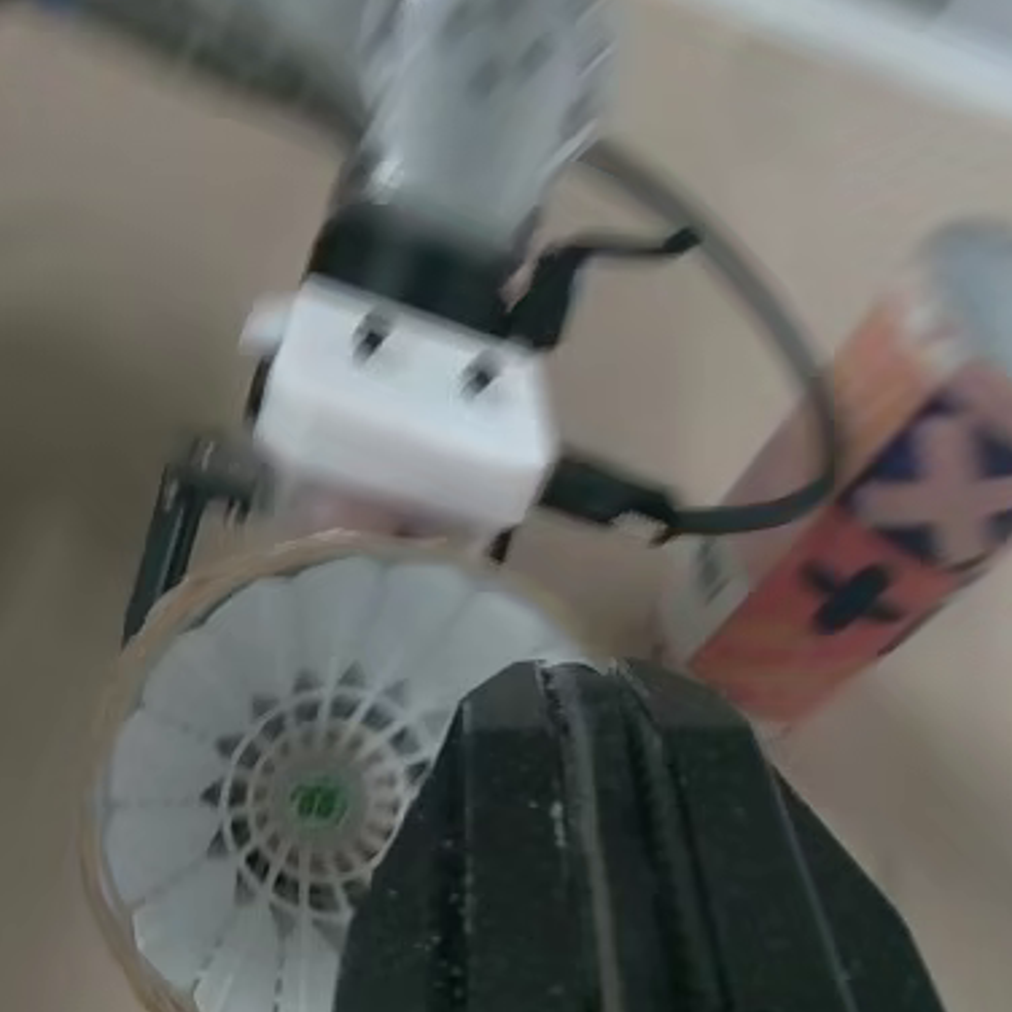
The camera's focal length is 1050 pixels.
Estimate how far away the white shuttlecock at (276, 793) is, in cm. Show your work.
Physical span ~ 7.4 cm
Edges: (155, 985), (429, 553)
Span in pixels = sqrt((429 - 155)**2 + (985 - 553)**2) = 512 px
Depth = focal length * physical span / span in pixels = 1050 * 7.4 / 512 = 15.2 cm
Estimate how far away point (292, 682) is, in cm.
16.3
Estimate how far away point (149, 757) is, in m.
0.147
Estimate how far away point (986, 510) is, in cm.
24.3
